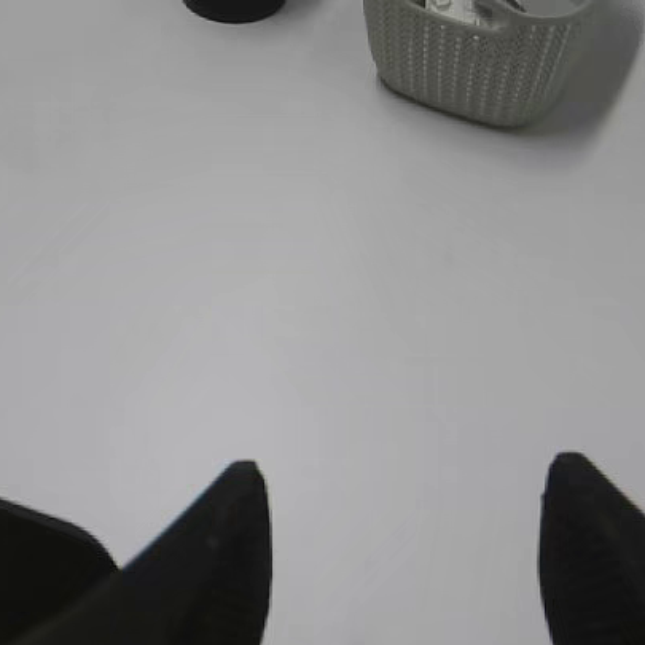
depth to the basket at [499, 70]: 18.6 in
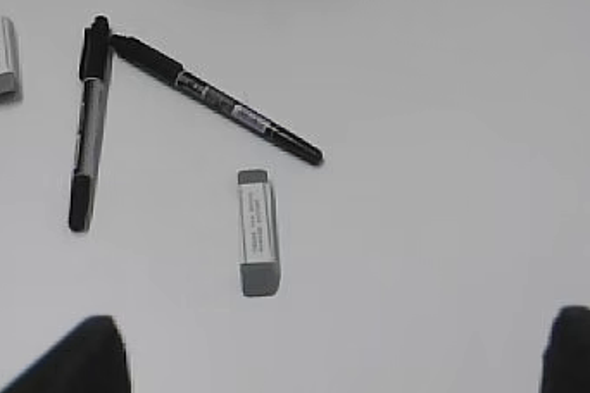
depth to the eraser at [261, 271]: 15.1 in
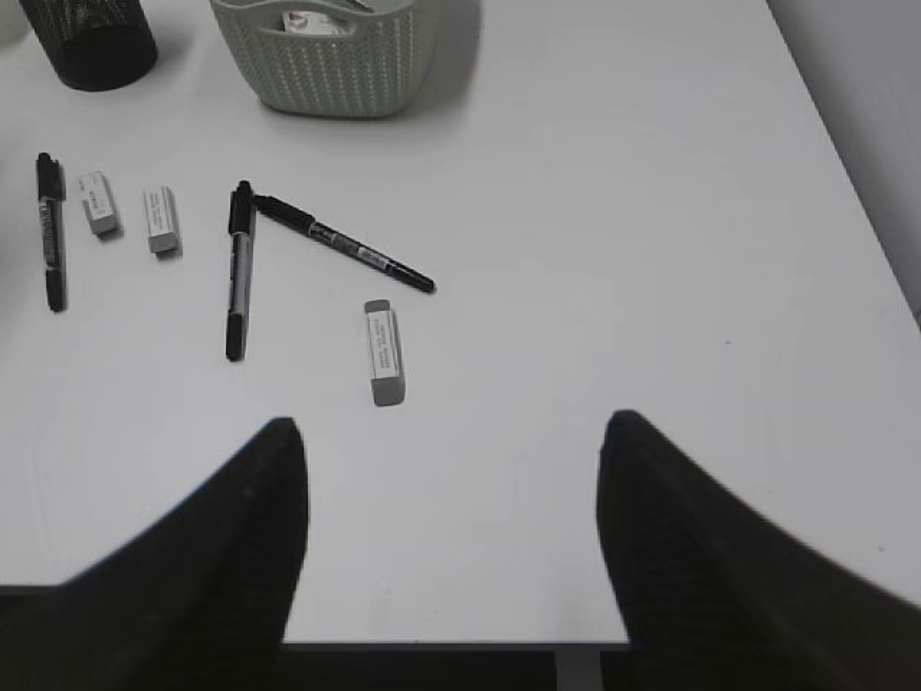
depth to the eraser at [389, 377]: 15.0 in
